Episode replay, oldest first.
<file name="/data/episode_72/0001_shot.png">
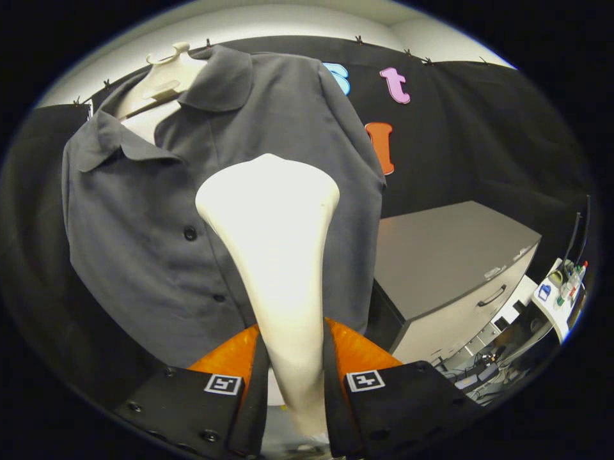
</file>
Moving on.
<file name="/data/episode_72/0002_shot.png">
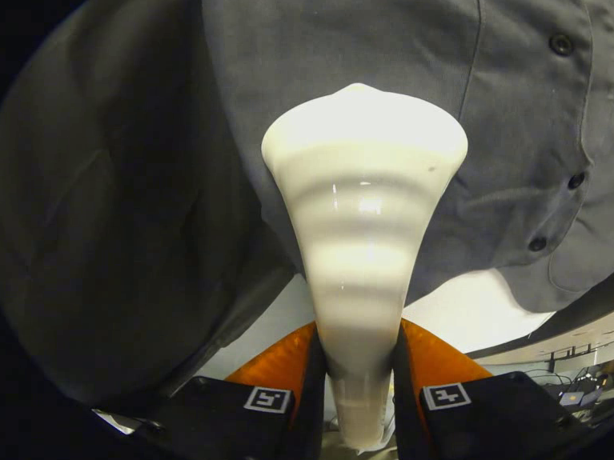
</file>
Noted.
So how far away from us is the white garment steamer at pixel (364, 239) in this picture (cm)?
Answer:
11cm
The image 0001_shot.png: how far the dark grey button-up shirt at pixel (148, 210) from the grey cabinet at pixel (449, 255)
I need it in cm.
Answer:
53cm
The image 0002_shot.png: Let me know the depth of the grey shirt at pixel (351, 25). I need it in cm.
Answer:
10cm
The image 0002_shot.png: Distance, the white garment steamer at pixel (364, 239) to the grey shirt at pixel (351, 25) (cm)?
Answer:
13cm
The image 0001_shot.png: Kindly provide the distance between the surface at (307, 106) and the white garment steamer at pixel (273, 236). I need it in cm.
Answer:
21cm
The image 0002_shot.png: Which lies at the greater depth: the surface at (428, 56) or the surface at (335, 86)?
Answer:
the surface at (335, 86)
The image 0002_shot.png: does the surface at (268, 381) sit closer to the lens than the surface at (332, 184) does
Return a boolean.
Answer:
true
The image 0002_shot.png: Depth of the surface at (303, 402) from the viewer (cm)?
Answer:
7cm
